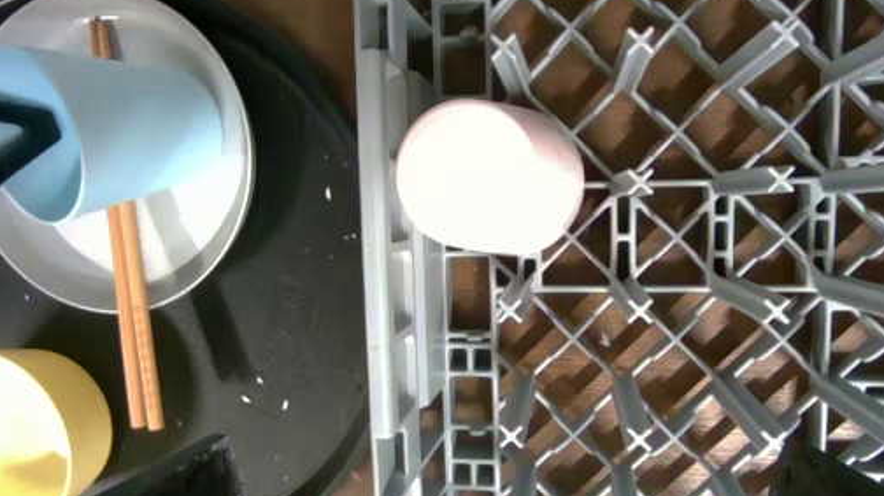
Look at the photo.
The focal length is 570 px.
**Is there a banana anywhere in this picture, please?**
No, there is no banana in view.

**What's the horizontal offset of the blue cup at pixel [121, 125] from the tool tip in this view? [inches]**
6.8 left

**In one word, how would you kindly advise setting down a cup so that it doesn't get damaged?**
Gently

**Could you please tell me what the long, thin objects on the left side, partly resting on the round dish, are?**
A pair of chopsticks

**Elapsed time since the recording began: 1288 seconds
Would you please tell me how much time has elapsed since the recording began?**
1288 seconds

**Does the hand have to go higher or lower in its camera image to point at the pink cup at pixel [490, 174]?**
up

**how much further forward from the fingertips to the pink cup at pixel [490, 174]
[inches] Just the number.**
5.5

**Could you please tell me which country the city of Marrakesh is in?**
Morocco

